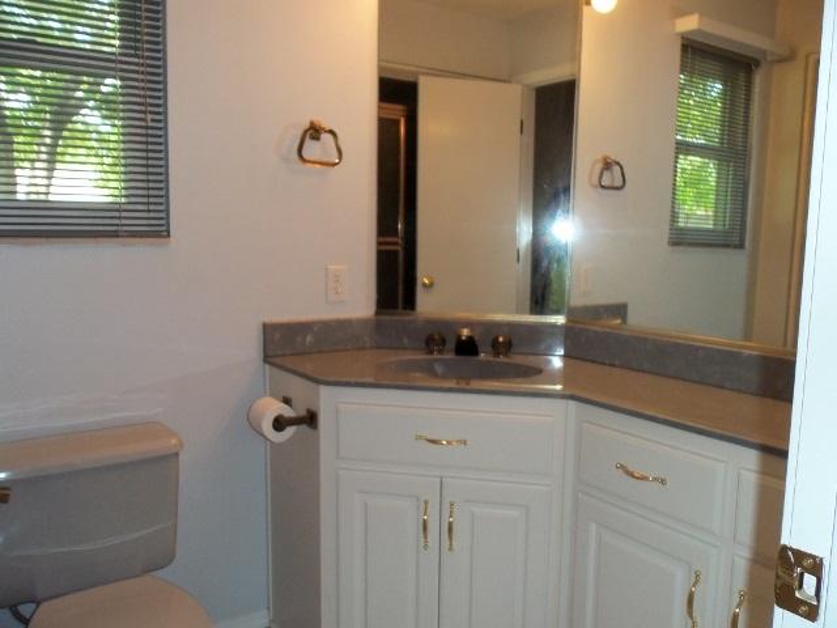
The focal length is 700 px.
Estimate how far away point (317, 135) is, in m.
2.02
